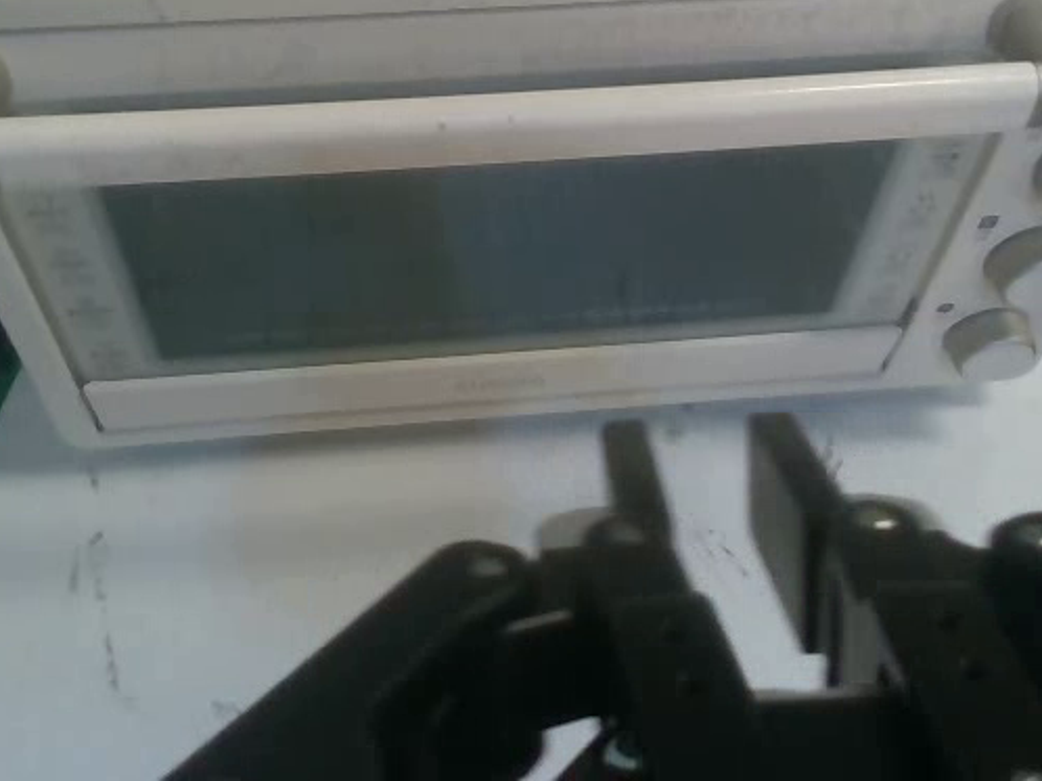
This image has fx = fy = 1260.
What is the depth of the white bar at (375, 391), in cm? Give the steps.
True size: about 39.4 cm
Endpoints: (94, 412), (885, 355)
Size in pixels = sqrt((885 - 94)^2 + (412 - 355)^2) = 793 px
Depth = focal length * true size / size in pixels = 1260 * 39.4 / 793 = 62.6 cm
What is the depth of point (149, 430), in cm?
63.5
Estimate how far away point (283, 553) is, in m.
0.631
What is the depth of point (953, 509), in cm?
64.9
